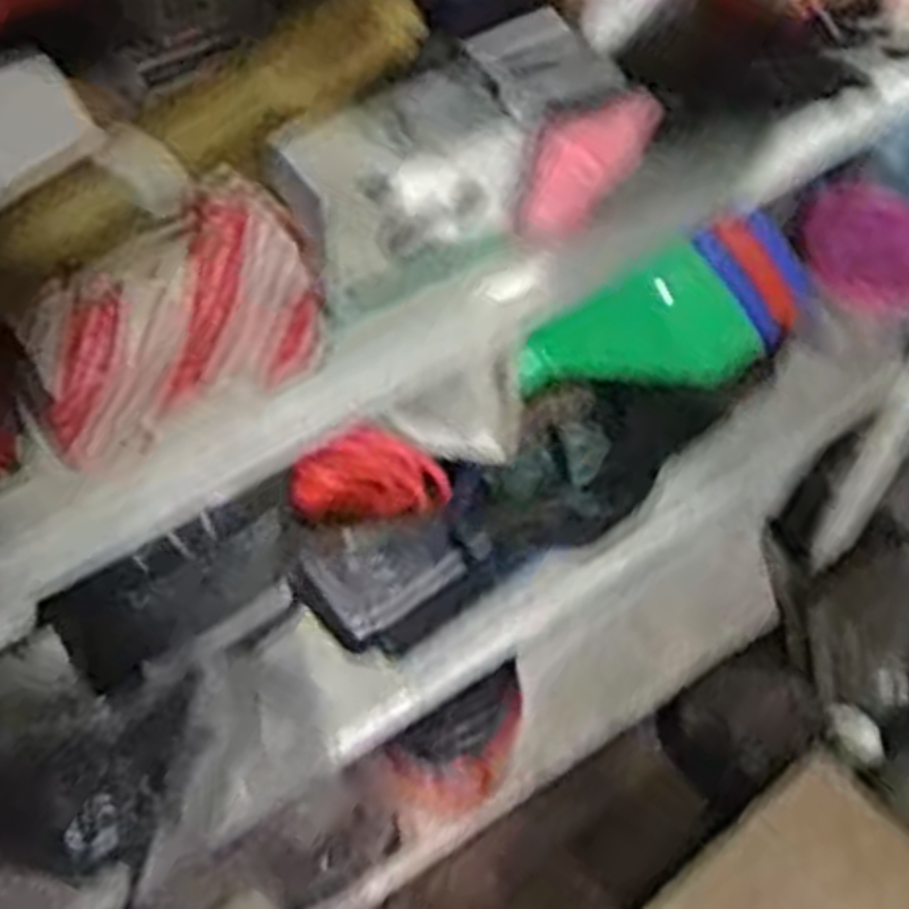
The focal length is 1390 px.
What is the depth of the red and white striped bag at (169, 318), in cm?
67.5
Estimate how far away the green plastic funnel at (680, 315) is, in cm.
119.3
